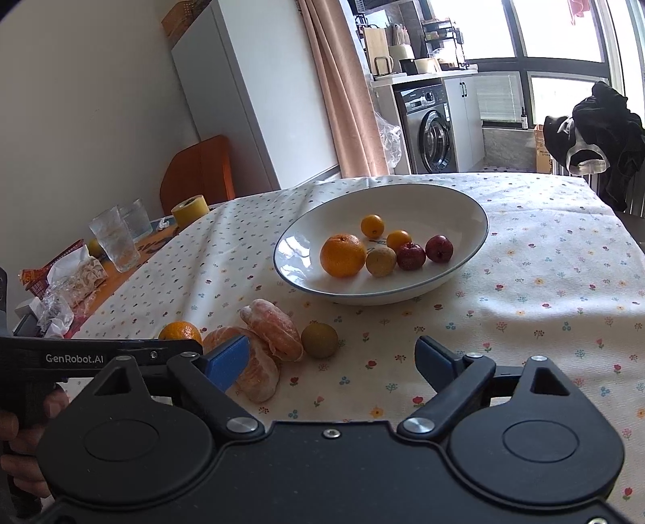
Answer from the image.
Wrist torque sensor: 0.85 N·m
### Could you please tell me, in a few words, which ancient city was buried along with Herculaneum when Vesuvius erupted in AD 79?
The city of Pompeii

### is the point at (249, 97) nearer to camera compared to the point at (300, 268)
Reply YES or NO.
NO

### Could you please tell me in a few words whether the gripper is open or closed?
It looks open.

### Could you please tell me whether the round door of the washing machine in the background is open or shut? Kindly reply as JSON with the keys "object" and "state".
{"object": "washing machine door", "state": "shut"}

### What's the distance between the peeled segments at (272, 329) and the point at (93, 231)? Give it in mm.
499 mm

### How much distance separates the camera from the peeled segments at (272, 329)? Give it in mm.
205 mm

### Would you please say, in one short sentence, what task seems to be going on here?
Fruit on the table seems to be being sorted or moved to or from a plate.

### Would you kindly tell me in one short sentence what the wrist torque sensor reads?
The wrist torque sensor reads 0.85 N·m.

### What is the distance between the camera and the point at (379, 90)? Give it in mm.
1389 mm

